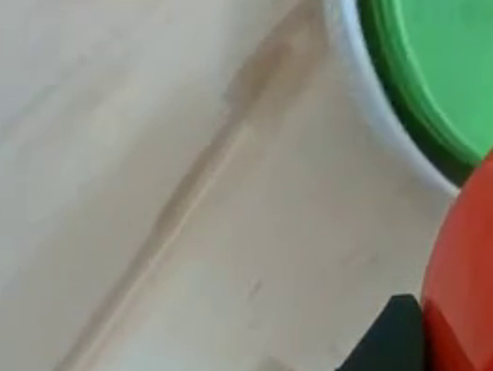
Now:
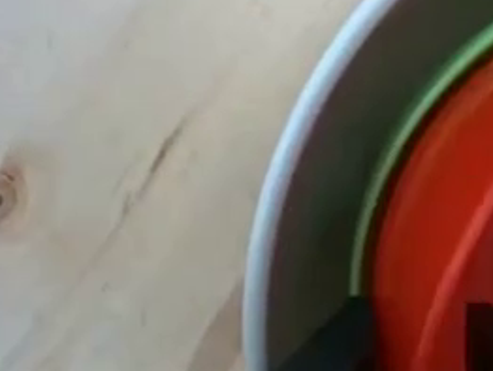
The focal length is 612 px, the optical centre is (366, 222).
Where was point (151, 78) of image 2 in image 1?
out of view
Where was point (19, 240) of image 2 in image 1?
out of view
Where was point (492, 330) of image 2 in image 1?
on the gripper
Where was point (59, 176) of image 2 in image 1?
out of view
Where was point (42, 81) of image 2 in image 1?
out of view
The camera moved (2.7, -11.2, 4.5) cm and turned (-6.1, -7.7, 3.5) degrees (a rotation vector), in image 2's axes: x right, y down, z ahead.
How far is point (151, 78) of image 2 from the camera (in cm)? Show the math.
Match in image 1: out of view, so can't triangulate
Estimated depth ≈ 16.8 cm
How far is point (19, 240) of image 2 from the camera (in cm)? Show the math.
Match in image 1: out of view, so can't triangulate
Estimated depth ≈ 16.2 cm
